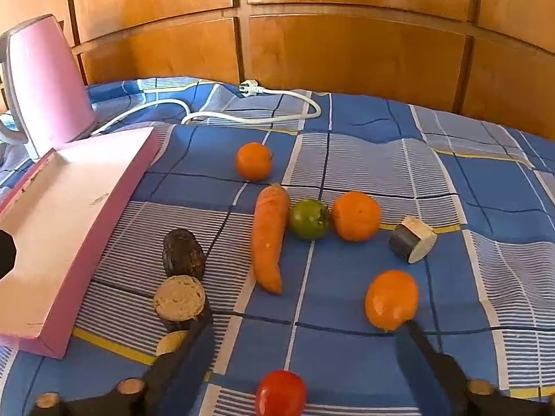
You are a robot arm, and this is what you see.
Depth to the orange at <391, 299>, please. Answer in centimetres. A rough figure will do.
18 cm
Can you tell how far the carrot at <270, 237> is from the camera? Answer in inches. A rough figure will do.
9 in
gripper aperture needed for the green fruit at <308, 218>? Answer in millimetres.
31 mm
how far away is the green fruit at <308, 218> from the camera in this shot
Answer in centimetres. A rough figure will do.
24 cm
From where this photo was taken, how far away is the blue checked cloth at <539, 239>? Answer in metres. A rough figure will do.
0.25 m
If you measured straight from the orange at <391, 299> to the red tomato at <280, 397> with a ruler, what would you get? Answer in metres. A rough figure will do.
0.09 m
